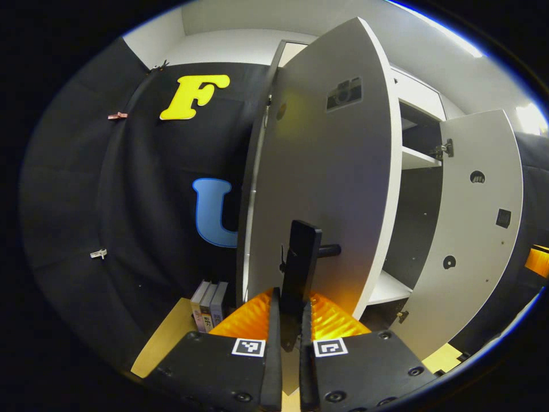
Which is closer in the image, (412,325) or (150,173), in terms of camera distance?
(412,325)

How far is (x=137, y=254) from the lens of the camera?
2.014 ft

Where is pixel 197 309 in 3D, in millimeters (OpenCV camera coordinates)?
(-245, 354, 441)

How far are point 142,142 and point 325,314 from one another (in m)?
0.854

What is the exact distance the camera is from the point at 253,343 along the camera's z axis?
0.205 ft

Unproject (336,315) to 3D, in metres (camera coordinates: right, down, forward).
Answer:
(0.038, 0.078, 0.091)

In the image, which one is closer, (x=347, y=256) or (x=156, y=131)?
(x=347, y=256)

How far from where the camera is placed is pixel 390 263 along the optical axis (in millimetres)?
504

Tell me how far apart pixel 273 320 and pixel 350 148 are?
151 millimetres

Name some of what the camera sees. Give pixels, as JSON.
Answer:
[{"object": "floor", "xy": [164, 337]}]

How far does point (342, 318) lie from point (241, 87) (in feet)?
2.985

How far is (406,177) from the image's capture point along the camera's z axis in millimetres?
477

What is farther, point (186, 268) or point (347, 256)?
point (186, 268)

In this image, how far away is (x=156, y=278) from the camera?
64.8cm

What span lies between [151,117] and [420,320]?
1.254 meters

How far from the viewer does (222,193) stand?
69.0cm

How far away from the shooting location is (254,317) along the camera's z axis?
93mm

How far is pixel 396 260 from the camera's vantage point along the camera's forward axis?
480 mm
